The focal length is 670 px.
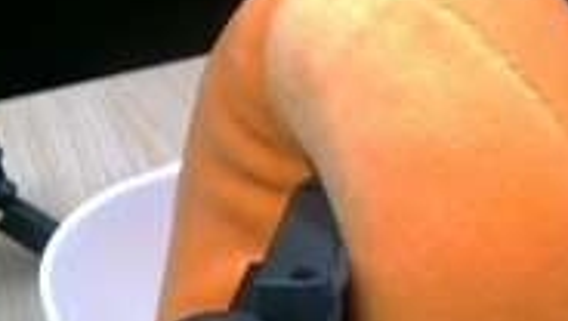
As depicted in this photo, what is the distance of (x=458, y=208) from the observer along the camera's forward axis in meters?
0.073

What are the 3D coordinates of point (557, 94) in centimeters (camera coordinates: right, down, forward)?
(3.2, -0.8, 7.4)

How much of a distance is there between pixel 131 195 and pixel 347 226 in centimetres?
14.6

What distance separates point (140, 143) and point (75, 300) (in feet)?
0.996

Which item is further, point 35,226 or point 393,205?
point 35,226

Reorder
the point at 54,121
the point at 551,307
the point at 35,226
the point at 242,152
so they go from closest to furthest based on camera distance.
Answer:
the point at 551,307 < the point at 242,152 < the point at 35,226 < the point at 54,121

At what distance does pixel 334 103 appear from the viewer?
8.1cm

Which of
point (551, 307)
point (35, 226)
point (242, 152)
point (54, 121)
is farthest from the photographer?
point (54, 121)

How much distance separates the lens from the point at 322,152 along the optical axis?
8.3cm

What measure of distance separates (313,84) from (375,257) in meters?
0.023

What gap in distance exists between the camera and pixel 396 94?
77mm

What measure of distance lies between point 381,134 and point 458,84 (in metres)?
0.011

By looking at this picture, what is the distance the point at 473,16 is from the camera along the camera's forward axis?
0.076 m

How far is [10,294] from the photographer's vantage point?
38.7 centimetres

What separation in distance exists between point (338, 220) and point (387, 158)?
0.011m

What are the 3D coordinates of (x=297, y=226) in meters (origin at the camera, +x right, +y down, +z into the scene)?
(0.002, 0.008, 0.085)

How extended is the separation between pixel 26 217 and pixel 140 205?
0.187m

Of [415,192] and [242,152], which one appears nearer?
[415,192]

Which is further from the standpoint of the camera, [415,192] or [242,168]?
[242,168]

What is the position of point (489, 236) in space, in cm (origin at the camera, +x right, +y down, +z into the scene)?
(2.3, 0.8, 7.2)

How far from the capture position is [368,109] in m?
0.078

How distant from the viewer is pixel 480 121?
74 millimetres

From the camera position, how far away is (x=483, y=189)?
7.3 centimetres
